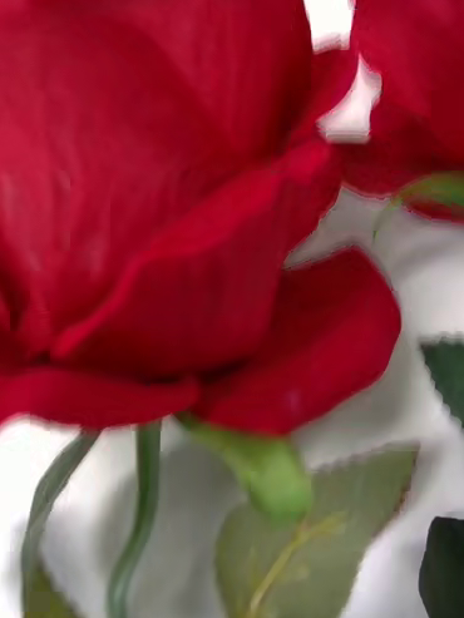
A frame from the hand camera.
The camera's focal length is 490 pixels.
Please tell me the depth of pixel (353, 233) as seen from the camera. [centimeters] 11.7
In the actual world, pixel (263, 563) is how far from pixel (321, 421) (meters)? 0.033
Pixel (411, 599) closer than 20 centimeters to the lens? Yes.
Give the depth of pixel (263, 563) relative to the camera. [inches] 4.3
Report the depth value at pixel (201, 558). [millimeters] 111
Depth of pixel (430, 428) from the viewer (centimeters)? 11.1
